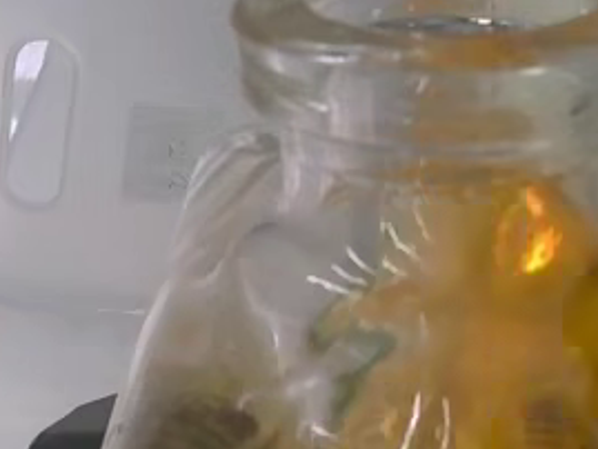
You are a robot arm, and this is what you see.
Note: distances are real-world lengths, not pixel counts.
(1) Report the point-to-point distance between point [98, 443] and point [147, 185].
Solution: around 12.4 in
(2) how far away is point [74, 81] from the camera in this shot
Solution: around 13.9 in
(3) Give me the range from the camera to point [45, 103].
Solution: around 14.1 in
(4) What depth would a depth sensor at the camera report for point [147, 185]?
Solution: around 14.9 in
